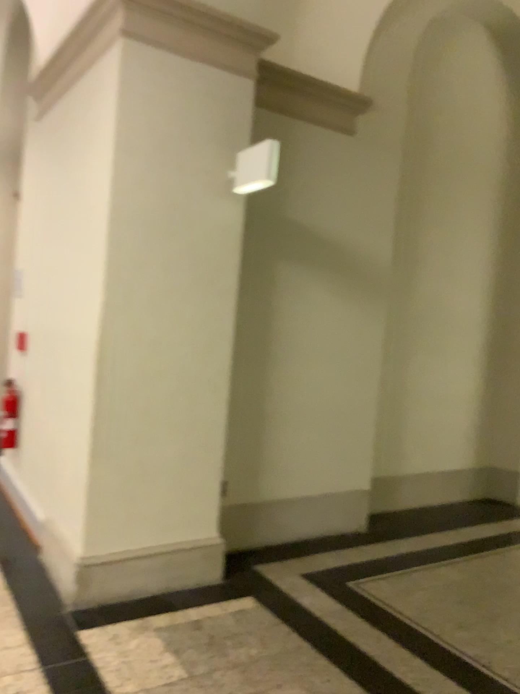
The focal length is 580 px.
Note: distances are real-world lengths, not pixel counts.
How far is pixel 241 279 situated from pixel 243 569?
1.75 m

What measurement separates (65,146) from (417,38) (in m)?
2.73

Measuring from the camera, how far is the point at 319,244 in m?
3.95

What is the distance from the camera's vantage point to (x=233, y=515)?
3773 millimetres

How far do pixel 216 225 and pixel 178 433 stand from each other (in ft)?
3.76

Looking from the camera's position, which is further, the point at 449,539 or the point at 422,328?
the point at 422,328

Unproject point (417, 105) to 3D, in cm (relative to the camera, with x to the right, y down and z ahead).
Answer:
(130, -200, 489)

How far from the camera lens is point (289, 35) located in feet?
11.9

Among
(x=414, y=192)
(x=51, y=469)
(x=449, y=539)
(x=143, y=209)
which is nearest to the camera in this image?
(x=143, y=209)

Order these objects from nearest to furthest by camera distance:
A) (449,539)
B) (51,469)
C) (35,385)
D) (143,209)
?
(143,209)
(51,469)
(35,385)
(449,539)

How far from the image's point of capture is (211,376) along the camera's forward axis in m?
3.23

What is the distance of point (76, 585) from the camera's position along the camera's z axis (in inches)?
113

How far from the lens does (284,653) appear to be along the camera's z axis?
262 cm

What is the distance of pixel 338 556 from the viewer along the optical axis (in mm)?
3756

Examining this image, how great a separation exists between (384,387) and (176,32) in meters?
3.00

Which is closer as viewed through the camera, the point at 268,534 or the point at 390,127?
the point at 268,534

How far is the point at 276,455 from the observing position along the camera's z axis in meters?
3.91

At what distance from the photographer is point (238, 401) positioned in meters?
3.71

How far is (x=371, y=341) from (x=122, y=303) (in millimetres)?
2060

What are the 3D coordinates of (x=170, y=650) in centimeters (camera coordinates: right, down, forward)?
(-40, 134, 256)

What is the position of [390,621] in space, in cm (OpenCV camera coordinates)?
(66, 141, 298)

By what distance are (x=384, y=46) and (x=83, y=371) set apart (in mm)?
3084

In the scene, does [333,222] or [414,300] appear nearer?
[333,222]
